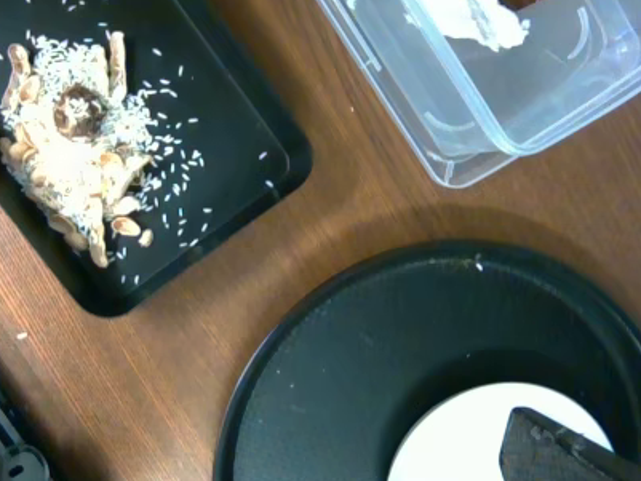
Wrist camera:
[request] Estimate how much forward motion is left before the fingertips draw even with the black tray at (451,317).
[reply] The black tray at (451,317): 0.269 metres.
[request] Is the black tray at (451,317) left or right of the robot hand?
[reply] Easy: right.
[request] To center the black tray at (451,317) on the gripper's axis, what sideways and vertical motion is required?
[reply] It's 0.151 metres right and 0.147 metres down in the gripper's frame.
